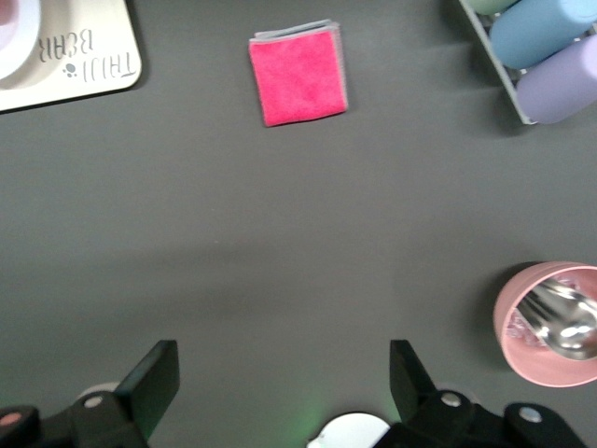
Between the red cloth @ (298, 72) and the point at (260, 371), how far is it in centimetres? Format: JSON -> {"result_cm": 49.9}
is the camera less than 20 centimetres away from the red cloth @ (298, 72)
Format: JSON -> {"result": false}
Looking at this photo, what's the depth of the pink cup @ (534, 362) in centimetres? Format: JSON -> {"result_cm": 56.4}
Quick sanity check: the tray @ (70, 51) more than 26 centimetres out from the camera? Format: JSON -> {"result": true}
Find the depth of the point at (110, 363). (in centimetres) Format: JSON -> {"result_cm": 64.3}
Depth to the point at (133, 126), please. (in centimetres) Format: JSON -> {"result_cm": 53.9}
